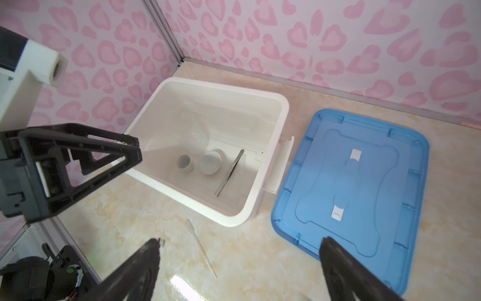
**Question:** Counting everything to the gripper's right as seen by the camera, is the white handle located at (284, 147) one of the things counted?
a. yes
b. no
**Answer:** a

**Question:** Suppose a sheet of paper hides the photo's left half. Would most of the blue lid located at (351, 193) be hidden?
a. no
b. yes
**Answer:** a

